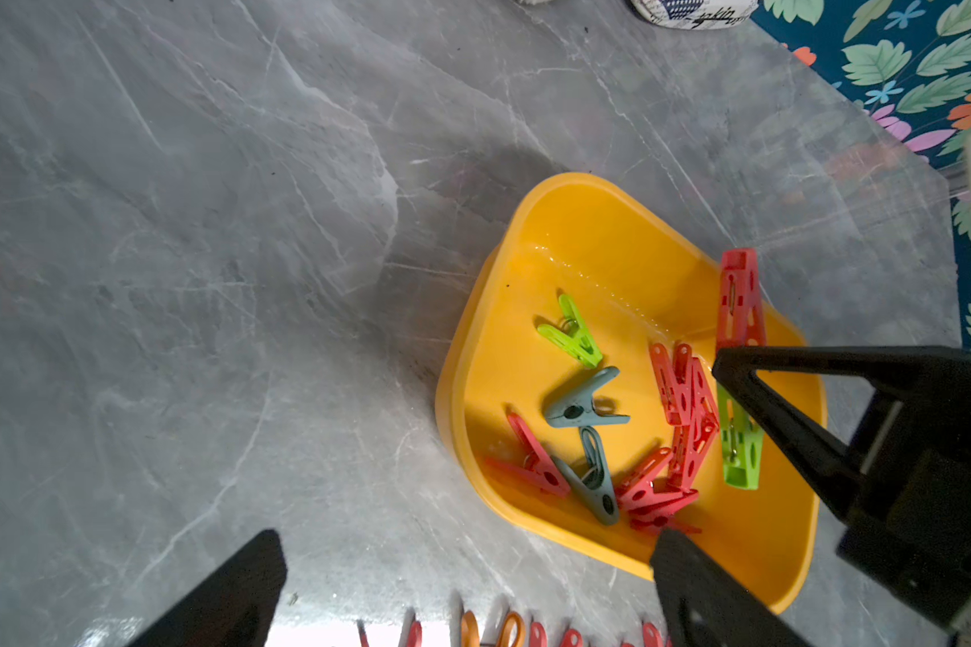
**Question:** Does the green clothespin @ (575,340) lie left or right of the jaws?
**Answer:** Right.

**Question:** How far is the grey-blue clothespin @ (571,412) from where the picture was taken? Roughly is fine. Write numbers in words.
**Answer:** Two hundred thirty-seven millimetres.

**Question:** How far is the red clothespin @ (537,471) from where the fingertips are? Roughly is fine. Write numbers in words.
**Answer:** One hundred thirty-one millimetres.

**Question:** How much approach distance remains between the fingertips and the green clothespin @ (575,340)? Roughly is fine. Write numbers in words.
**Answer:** One hundred fifty-two millimetres.

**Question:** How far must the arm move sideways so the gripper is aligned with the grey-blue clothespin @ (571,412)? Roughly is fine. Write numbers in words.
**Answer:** Fifty-nine millimetres to the right.

